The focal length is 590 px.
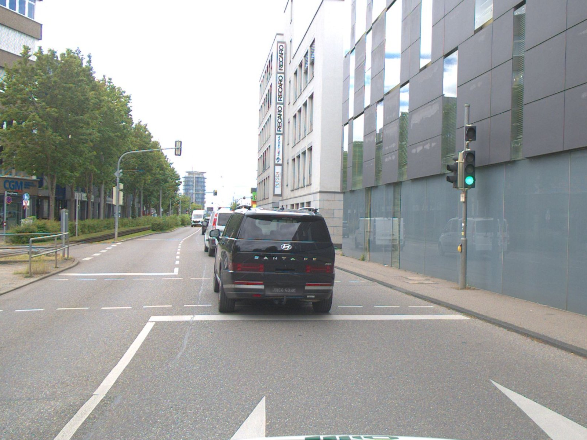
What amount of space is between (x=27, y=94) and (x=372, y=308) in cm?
3492

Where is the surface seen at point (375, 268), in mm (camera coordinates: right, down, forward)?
(2929, 1662, 20975)

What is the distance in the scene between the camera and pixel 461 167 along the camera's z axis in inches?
560

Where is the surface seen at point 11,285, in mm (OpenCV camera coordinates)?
(-6492, 1441, 13992)

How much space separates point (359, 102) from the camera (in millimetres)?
26607

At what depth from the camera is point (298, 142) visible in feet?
153

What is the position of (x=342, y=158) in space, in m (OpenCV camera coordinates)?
(2.48, -2.97, 29.71)

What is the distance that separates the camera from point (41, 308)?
10.6 m

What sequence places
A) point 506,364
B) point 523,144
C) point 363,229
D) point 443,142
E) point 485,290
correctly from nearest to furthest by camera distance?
1. point 506,364
2. point 523,144
3. point 485,290
4. point 443,142
5. point 363,229

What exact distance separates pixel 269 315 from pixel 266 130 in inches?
2668

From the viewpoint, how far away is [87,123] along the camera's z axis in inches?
1823

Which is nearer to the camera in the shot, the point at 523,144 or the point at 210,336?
the point at 210,336

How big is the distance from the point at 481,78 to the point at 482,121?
3.57ft

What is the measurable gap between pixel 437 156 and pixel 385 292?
5.07m

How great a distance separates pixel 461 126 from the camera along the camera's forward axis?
15.5 m

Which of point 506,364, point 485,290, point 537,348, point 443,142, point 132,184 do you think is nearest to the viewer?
point 506,364

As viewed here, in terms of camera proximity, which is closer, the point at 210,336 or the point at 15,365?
the point at 15,365

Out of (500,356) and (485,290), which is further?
(485,290)

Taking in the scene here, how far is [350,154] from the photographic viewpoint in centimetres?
2809

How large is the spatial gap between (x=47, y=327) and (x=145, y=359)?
2864 mm

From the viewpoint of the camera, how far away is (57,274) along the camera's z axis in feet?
54.7

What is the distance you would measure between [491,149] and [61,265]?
44.6 ft

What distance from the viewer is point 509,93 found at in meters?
12.8
